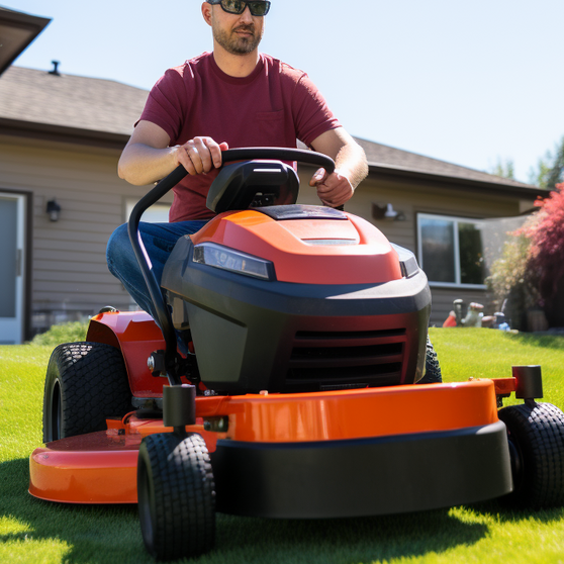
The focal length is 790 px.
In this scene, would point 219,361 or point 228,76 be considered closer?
point 219,361

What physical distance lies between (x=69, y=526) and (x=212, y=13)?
187 cm

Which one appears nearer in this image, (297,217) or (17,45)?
(297,217)

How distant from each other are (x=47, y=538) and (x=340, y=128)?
1.85 metres

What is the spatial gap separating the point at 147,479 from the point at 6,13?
939cm

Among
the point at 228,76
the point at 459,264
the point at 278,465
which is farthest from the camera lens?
the point at 459,264

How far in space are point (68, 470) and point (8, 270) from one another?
829cm

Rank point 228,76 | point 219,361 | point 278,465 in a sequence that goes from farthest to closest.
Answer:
point 228,76, point 219,361, point 278,465

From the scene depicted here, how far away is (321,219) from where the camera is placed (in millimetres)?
2316

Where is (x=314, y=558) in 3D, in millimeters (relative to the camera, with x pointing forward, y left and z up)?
(1885, -78, -646)

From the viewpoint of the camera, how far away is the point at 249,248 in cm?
219

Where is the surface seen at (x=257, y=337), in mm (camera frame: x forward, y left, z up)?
(2082, 64, -143)

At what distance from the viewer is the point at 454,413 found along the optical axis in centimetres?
197

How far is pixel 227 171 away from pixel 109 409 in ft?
3.98

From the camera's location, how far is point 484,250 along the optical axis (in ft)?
48.6

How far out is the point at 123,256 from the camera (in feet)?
9.45

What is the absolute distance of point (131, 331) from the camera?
10.7 feet

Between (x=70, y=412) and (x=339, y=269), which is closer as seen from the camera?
(x=339, y=269)

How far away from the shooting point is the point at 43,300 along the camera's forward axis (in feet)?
34.0

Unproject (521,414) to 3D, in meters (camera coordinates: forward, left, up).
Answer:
(2.28, -0.69, -0.38)

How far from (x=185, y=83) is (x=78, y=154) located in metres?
8.22

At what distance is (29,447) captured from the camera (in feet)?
12.8

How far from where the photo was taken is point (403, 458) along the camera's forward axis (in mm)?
1872
